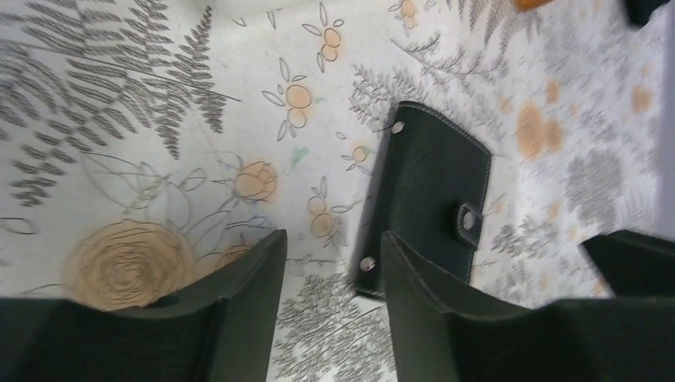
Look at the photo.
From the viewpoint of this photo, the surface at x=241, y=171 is 0.14 metres away.
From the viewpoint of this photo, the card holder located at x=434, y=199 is 0.19 metres away.
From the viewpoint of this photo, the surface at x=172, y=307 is 0.07 metres away.
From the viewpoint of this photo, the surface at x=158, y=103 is 0.12 metres away.
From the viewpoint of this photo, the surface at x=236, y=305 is 0.08 metres away.
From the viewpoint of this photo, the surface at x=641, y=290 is 0.15 metres away.
